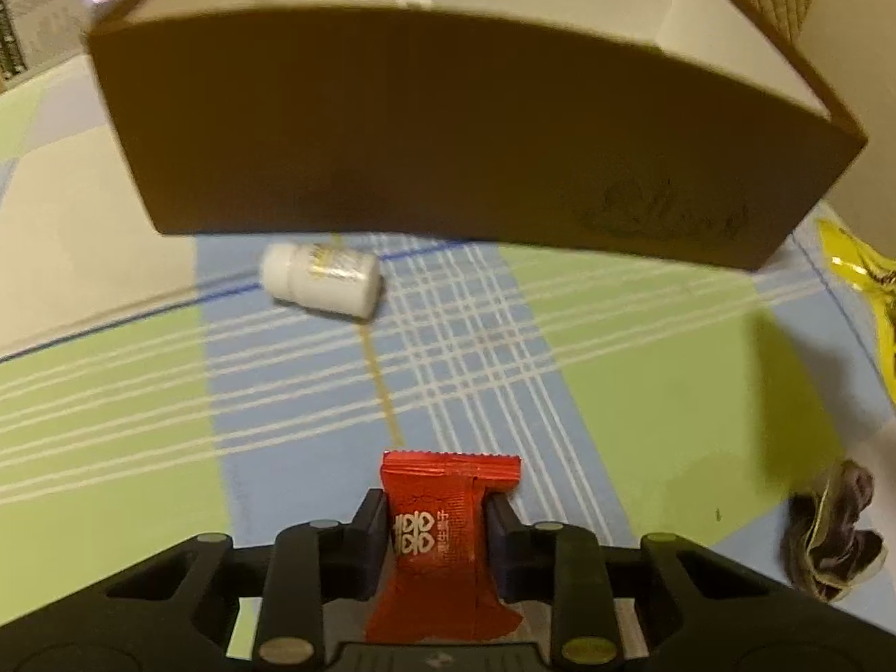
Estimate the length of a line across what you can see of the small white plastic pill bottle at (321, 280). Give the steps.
Real size ≈ 2.8 cm
Endpoints: (314, 312), (329, 246)
Size in pixels = √((329 - 314)² + (312 - 246)²) = 68 px
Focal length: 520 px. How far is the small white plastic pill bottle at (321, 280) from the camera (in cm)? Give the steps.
Depth = focal length × real size / size in pixels = 520 × 2.8 / 68 = 21.4 cm
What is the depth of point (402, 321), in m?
0.22
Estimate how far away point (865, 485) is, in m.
0.16
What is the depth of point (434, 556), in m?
0.14
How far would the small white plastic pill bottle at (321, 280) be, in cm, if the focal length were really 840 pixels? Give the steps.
Depth = focal length × real size / size in pixels = 840 × 2.8 / 68 = 34.6 cm
